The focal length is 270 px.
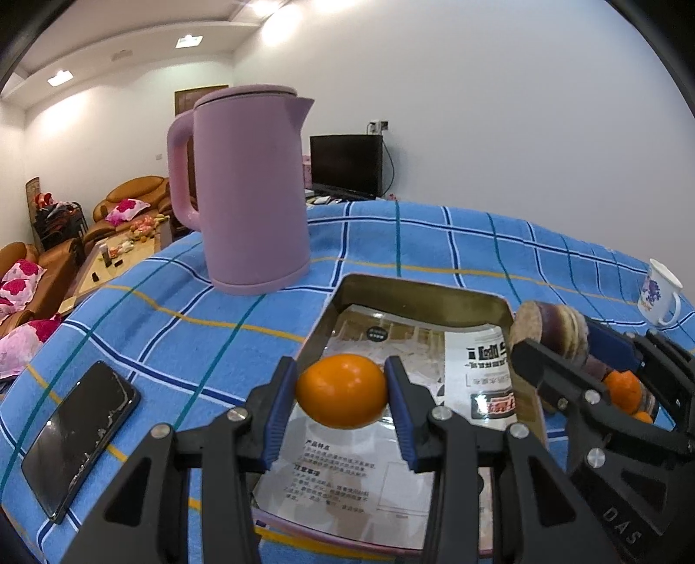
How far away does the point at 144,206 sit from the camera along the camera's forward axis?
2.518 metres

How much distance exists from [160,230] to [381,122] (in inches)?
70.52

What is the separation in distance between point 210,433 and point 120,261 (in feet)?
5.539

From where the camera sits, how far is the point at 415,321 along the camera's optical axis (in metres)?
0.247

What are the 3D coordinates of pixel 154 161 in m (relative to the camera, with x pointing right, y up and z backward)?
(-2.742, 2.002, -2.842)

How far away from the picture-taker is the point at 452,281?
1.039 ft

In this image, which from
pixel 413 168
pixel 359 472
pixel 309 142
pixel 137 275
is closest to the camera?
pixel 359 472

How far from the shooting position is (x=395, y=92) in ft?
4.533

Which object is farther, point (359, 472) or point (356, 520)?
point (359, 472)

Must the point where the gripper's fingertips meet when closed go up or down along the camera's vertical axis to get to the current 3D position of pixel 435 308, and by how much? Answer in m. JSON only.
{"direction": "up", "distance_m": 0.024}

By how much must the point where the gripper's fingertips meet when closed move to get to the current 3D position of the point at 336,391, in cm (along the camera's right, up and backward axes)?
(-0.1, -0.3, 3.0)

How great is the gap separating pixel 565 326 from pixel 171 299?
1.155 ft

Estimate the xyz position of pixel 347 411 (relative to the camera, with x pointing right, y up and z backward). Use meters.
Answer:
(0.003, -0.046, -0.099)

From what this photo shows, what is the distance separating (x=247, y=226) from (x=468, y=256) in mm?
289

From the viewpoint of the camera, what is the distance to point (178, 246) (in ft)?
1.152

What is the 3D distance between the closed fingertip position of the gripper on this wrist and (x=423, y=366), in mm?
101

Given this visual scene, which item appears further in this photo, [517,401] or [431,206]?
[431,206]

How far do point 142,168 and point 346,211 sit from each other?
412.8 cm

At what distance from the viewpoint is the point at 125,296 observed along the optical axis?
23.2 cm

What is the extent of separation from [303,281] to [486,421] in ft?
0.806

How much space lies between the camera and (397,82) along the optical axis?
1.327 metres

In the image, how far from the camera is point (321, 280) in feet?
1.035

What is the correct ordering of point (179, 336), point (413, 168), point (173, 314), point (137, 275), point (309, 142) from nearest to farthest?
1. point (179, 336)
2. point (173, 314)
3. point (137, 275)
4. point (413, 168)
5. point (309, 142)

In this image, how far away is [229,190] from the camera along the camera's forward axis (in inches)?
9.36

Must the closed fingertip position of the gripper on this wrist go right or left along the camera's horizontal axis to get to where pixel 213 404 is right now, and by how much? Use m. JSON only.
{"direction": "left", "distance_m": 0.091}

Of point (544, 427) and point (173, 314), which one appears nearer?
point (544, 427)

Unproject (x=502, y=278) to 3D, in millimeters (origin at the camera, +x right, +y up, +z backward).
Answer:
(223, 25, -315)
